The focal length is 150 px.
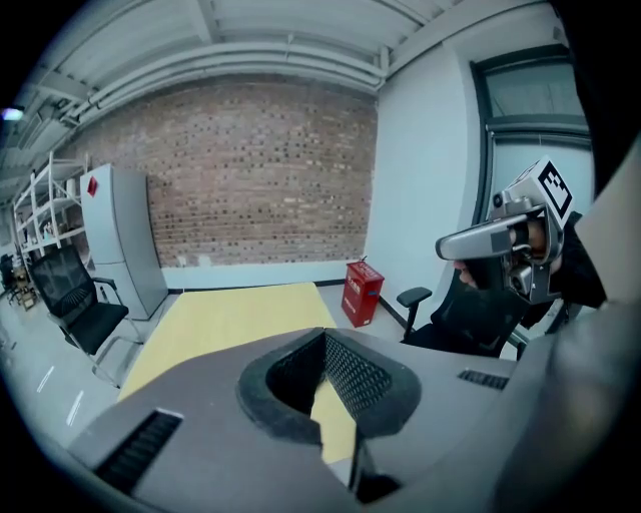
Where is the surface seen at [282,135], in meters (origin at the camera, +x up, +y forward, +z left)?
(1.214, 1.290, 0.424)

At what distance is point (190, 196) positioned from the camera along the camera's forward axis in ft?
3.967

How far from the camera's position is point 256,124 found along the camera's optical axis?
117.3 centimetres

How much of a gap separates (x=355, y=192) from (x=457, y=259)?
70.94 inches

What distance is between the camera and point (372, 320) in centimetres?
140.5

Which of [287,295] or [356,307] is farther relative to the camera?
[356,307]

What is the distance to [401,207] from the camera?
1376mm

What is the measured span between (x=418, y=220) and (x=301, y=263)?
53.08 inches

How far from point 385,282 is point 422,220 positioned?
0.815m

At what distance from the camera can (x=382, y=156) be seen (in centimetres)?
154.8

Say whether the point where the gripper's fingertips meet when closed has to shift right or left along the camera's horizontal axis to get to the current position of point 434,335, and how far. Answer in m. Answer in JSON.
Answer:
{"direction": "right", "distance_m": 0.647}

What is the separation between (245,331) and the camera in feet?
1.276

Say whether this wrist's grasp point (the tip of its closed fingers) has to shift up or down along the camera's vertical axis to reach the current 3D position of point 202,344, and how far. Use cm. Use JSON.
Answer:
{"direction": "down", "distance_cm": 19.5}

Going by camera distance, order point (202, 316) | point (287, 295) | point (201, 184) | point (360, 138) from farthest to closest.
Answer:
point (360, 138) > point (201, 184) > point (287, 295) > point (202, 316)

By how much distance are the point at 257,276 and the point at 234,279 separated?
11.34 inches

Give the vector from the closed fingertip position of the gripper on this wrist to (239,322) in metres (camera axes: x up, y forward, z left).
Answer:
(-0.162, 0.309, 0.275)

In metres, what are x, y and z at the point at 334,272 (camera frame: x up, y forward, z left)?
(-0.245, 2.040, -0.132)

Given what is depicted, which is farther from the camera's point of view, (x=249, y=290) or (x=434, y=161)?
(x=434, y=161)

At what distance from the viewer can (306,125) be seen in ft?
4.312

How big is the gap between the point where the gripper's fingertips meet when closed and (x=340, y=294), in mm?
1812

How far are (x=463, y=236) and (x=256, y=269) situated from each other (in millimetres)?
1864

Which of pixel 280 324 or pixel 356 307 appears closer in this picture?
pixel 280 324

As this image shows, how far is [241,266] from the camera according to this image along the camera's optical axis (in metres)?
1.645

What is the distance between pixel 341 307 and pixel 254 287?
1086 mm

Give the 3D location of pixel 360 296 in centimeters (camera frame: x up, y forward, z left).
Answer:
(-36.1, 125.4, -30.7)

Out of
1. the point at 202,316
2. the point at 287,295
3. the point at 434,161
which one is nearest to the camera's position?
the point at 202,316

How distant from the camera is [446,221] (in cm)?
93.1
